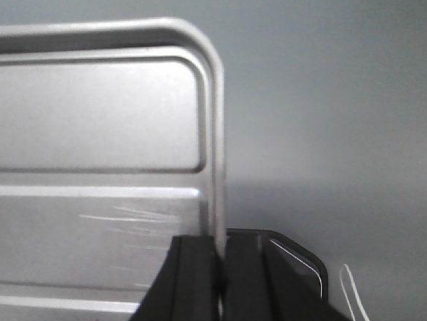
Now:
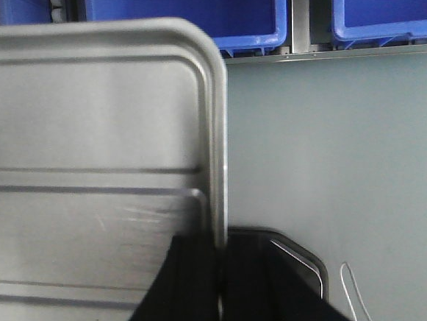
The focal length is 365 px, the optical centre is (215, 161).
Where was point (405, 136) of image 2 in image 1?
[406, 138]
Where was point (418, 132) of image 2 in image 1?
[419, 134]
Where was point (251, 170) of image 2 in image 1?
[252, 170]
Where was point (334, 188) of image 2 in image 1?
[335, 188]
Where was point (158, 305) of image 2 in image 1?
on the gripper
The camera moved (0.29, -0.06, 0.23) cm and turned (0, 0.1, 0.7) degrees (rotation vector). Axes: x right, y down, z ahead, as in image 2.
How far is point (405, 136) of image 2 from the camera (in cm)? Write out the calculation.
In image 1: (406, 138)
Lens distortion: small
Without the rotation = (406, 138) rotated by (0, -0.1, -0.7) degrees = (405, 136)
Shift in x = 405 - 405 = 0 px, too small to triangulate
Depth ~ 92.9 cm
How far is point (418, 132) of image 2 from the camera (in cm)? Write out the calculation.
In image 1: (419, 134)
Lens distortion: small
Without the rotation = (419, 134) rotated by (0, -0.1, -0.7) degrees = (418, 132)
Shift in x = 418 - 418 = 0 px, too small to triangulate
Depth ~ 94.4 cm
